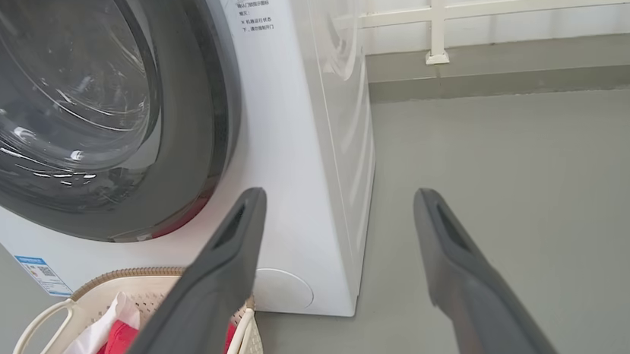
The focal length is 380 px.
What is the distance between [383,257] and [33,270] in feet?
2.173

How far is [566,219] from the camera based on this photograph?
698mm

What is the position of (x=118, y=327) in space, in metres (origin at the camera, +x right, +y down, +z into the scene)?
(-0.282, 0.217, 0.545)

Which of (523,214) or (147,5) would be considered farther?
(523,214)

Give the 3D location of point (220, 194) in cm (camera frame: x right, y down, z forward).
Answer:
(-12.2, 2.3, 48.1)

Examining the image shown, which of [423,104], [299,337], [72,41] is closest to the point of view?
[72,41]

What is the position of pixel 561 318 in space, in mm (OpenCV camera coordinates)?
(369, 213, 545)

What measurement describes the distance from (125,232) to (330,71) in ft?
1.126

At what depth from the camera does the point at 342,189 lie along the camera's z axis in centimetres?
51.6

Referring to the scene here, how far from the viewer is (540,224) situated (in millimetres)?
705

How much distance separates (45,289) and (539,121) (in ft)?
4.054

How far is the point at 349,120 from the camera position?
0.595 m

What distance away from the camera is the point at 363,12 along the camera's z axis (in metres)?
1.290

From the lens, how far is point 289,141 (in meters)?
0.411

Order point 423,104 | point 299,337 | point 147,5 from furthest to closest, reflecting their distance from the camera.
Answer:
point 423,104
point 299,337
point 147,5

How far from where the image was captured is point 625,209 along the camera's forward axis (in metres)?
0.691

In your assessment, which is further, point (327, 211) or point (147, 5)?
point (327, 211)

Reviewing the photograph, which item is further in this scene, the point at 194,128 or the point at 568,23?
the point at 568,23

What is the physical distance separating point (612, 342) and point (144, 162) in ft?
2.179

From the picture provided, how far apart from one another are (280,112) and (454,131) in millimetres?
771

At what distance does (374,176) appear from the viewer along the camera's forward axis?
90.0 cm

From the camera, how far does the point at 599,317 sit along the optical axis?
53.3 centimetres

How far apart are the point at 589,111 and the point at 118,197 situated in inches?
45.36
